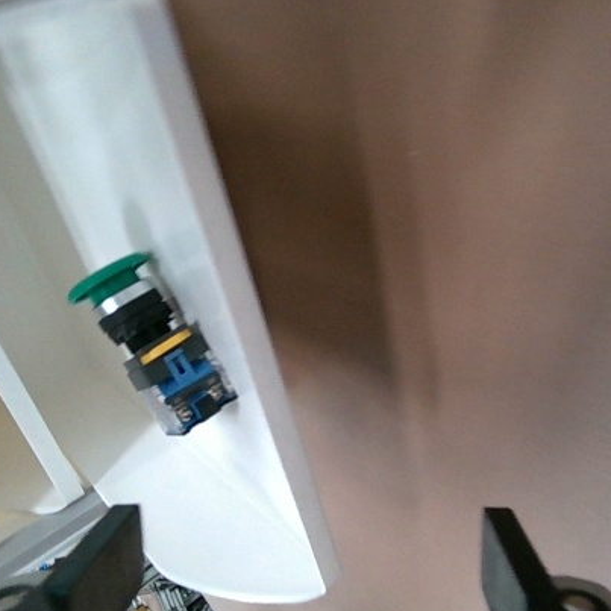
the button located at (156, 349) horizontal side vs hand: Left
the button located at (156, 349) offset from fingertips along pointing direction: 96 millimetres
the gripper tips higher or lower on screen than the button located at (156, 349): Lower
